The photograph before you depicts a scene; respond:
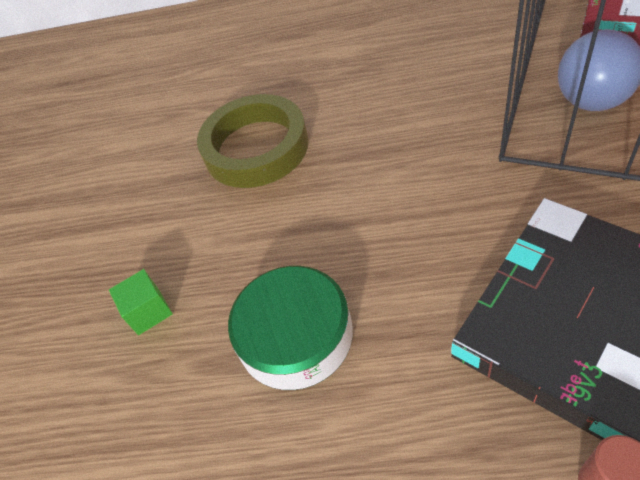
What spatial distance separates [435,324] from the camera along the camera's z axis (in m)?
0.397

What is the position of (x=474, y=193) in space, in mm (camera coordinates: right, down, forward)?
(129, -39, 462)

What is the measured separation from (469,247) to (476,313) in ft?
0.246

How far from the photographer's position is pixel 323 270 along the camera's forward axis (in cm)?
44.0

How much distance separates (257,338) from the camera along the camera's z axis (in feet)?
1.224

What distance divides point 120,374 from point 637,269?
0.372 meters

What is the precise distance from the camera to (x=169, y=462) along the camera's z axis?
36.8 centimetres

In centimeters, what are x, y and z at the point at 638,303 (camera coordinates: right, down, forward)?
(20.5, 4.1, 35.6)

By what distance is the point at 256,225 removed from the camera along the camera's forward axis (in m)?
0.480

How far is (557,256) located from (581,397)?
101mm

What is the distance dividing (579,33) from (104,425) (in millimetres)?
565

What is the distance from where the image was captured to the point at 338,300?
1.249 feet

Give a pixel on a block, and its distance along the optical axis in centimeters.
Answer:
(140, 302), 41.3 centimeters

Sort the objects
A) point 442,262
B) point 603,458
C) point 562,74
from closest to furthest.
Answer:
point 603,458, point 442,262, point 562,74

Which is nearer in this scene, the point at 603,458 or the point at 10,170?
the point at 603,458

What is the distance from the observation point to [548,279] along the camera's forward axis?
14.85 inches

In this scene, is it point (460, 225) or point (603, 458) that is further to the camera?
point (460, 225)

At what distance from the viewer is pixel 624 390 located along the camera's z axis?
1.069ft

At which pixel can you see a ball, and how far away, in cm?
(604, 70), 44.7 cm
